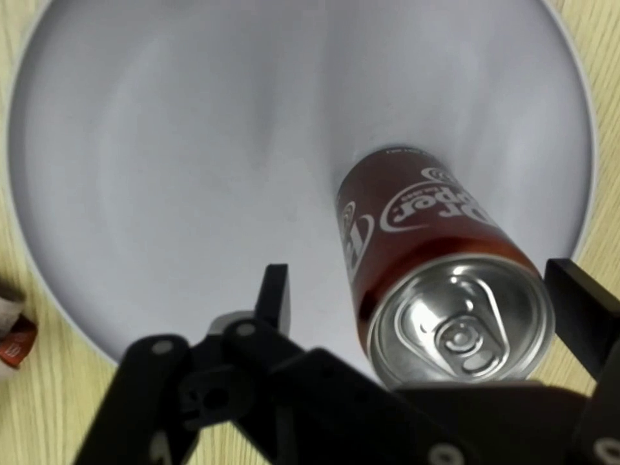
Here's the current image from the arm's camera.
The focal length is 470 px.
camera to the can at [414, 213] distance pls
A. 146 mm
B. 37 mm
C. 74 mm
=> A
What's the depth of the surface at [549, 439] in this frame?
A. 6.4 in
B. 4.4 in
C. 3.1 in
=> C
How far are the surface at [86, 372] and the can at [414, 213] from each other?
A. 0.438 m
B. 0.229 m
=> B
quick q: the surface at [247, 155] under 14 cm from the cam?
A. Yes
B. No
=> B
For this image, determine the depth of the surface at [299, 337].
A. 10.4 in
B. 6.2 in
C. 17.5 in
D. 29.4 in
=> A
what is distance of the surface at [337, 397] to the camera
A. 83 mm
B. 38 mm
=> A
